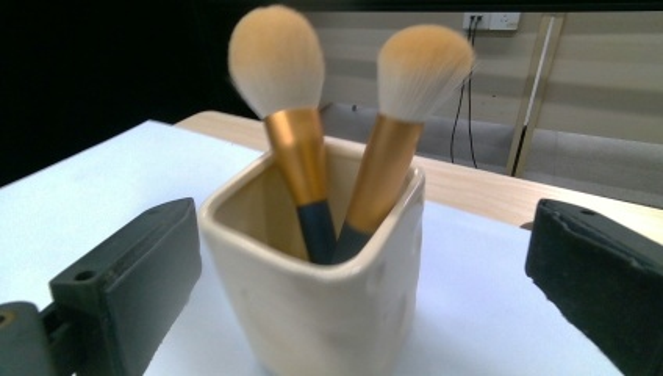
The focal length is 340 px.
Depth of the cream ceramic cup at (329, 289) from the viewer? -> 11.1cm
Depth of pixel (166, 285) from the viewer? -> 7.2cm
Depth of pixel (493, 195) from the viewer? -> 33.4cm
